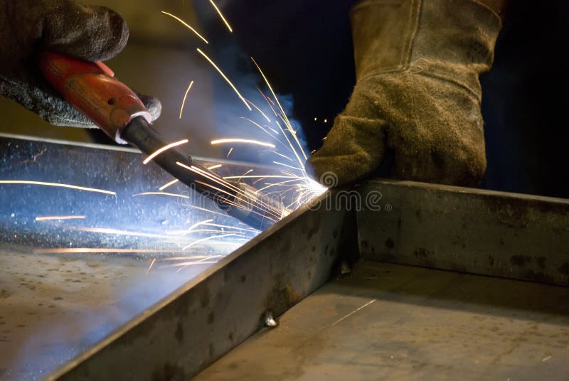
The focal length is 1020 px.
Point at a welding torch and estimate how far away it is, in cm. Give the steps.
Position in the image: (140, 132)
Edge pixels: (40, 53), (272, 224)
Span in pixels = √((272 − 40)² + (224 − 53)²) = 288 px
Physical span ≈ 28.0 cm
Depth = focal length × physical span / span in pixels = 1020 × 28.0 / 288 = 99.2 cm
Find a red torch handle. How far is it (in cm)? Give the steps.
Position in the image: (93, 92)
Edge pixels: (39, 55), (150, 121)
Span in pixels = √((150 − 39)² + (121 − 55)²) = 129 px
Physical span ≈ 12.5 cm
Depth = focal length × physical span / span in pixels = 1020 × 12.5 / 129 = 98.8 cm
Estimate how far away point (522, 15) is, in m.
1.129
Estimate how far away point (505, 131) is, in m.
1.174
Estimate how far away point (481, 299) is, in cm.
85.4
